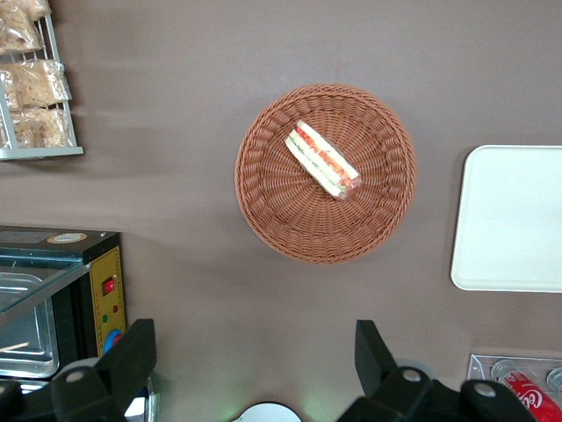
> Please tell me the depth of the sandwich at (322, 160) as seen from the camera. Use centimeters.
50.6 centimeters
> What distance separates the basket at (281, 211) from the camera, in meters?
0.614 meters
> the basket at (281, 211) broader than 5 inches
yes
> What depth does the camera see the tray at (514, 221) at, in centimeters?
60.8 centimeters
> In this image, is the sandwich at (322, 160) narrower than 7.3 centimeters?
yes
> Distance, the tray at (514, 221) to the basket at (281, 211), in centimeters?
41.8 centimeters
